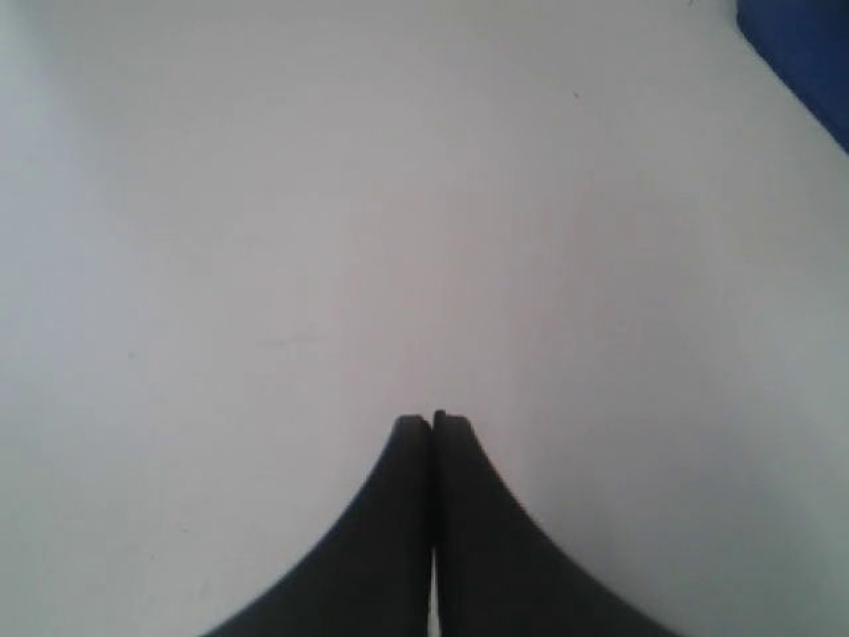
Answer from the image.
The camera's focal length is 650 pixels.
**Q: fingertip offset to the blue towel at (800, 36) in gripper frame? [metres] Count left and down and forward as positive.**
(-0.225, -0.075, +0.322)

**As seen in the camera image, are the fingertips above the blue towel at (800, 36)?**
no

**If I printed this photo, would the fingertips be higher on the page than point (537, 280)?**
no

